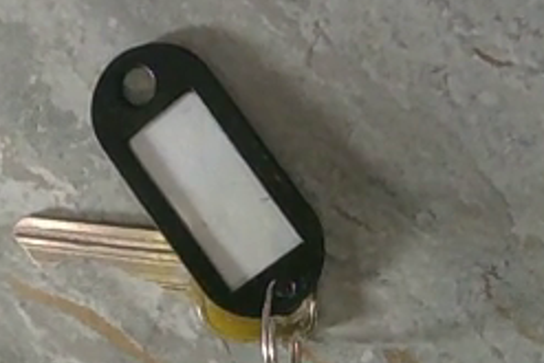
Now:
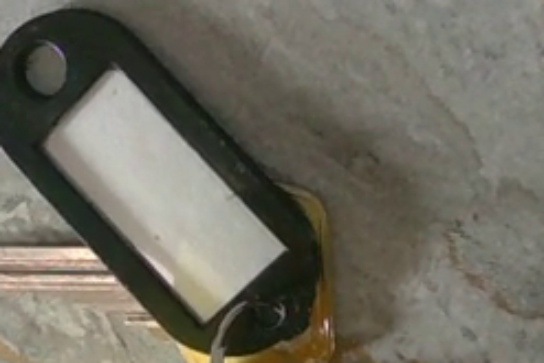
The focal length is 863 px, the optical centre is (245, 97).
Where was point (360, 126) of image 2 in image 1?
[423, 190]
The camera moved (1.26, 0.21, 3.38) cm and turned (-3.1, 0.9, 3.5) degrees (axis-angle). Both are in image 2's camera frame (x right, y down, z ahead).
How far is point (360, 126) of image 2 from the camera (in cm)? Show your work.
Match in image 1: (423, 190)
Lens distortion: small
Corrected for the turn = (423, 190) rotated by (3.1, -0.9, -3.5) degrees = (412, 132)
Shift in x = 412 − 360 = 52 px
Pixels from centre = 412 − 245 = 167 px
Depth = (focal length × move right − pixels from centre × move ahead) ÷ shift = (863 × 1.26 − 167 × 3.38) ÷ 52 = (1087.38 − 564.46) ÷ 52 = 522.92 ÷ 52 = 10.1 cm
